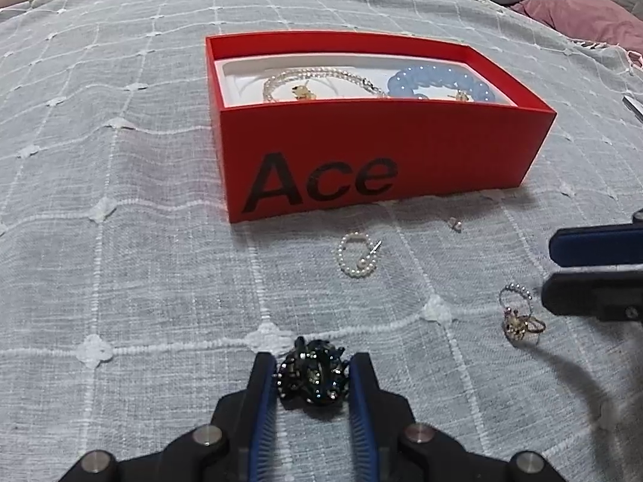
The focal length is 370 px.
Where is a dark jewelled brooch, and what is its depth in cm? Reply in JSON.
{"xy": [311, 372], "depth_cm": 11.6}
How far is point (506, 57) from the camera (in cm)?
36.9
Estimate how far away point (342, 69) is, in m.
0.190
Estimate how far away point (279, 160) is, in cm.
14.2
